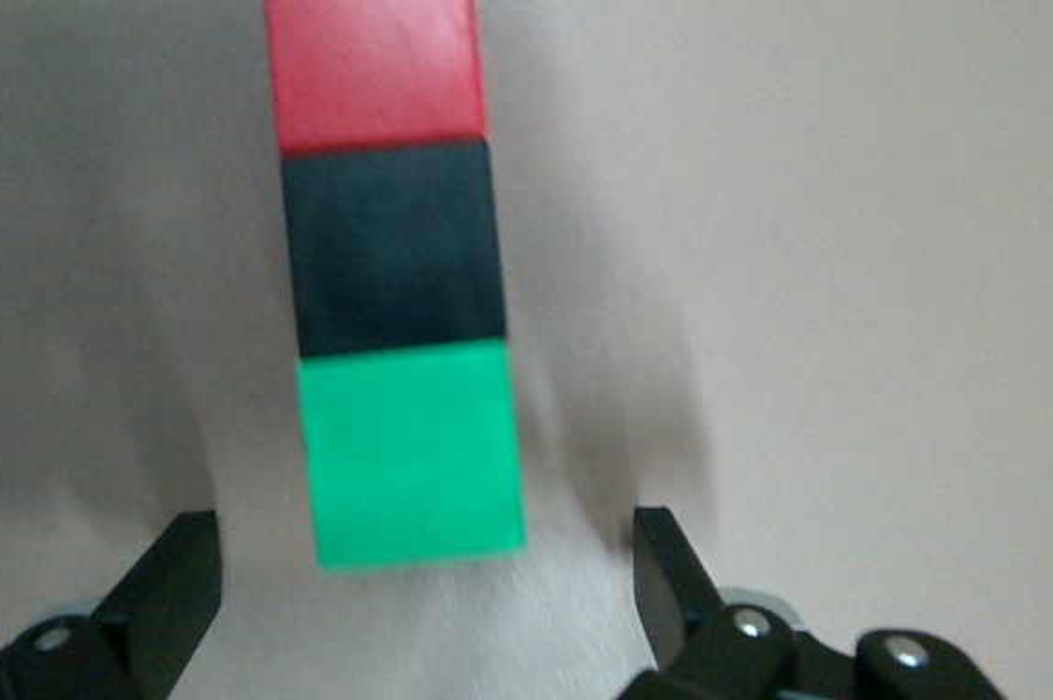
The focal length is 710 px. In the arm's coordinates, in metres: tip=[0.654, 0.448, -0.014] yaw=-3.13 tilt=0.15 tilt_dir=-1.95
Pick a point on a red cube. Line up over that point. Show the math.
Red cube: at (373, 39)
Where the gripper would land: (427, 522)
Offset right in the picture ≈ -0.008 m
Offset up in the picture ≈ 0.096 m
Picture right, in the arm's axes = (cos(yaw), sin(yaw)) = (cos(-3.13), sin(-3.13)) = (-1.000, -0.012)
Picture up, in the arm's axes = (-sin(yaw), cos(yaw)) = (0.012, -1.000)
Move = offset right * picture right + offset up * picture up = -0.008 * (-1.000, -0.012) + 0.096 * (0.012, -1.000) = (0.009, -0.096) m
New position = tip + move = (0.654, 0.448) + (0.009, -0.096) = (0.663, 0.352) m
Length of the move = sqrt(0.009^2 + (-0.096)^2) = 0.096 m
Lined up before the move (within 0.02 m)? 0.096 >= 0.02, so no
